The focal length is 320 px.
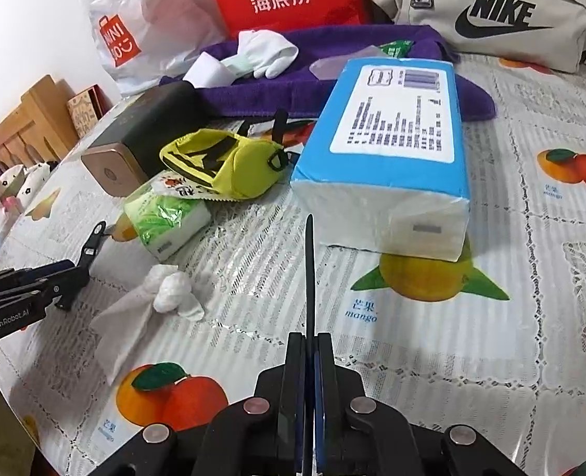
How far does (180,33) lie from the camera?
0.432 m

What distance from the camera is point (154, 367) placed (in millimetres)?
171

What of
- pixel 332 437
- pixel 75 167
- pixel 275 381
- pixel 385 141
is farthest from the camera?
pixel 75 167

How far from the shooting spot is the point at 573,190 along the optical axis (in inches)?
6.71

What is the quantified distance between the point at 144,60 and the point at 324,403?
22.93 inches

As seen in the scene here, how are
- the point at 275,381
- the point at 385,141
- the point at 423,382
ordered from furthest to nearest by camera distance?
1. the point at 385,141
2. the point at 423,382
3. the point at 275,381

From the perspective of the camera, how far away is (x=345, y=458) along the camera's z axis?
0.057 meters

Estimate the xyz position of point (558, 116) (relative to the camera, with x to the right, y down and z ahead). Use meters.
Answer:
(0.267, -0.131, 0.226)

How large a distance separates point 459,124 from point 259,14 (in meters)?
0.421

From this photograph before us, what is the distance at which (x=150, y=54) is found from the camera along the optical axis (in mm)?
443

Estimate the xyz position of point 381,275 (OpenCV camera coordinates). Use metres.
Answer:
(0.049, 0.021, 0.173)

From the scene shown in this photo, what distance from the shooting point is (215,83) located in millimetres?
336

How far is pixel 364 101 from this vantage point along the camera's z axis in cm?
18.4

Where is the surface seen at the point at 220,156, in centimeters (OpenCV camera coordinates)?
(-6.1, -6.9, 25.9)

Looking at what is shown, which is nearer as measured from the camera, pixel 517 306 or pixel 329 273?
pixel 517 306

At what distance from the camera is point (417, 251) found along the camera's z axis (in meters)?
0.169

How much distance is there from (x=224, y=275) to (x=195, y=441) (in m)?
0.141

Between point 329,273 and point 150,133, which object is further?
point 150,133

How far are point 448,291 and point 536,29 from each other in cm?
40.2

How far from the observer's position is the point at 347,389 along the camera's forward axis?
8.0 cm

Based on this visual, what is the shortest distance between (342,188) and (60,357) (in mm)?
246

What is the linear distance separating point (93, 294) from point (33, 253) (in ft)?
0.586

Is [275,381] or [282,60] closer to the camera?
[275,381]
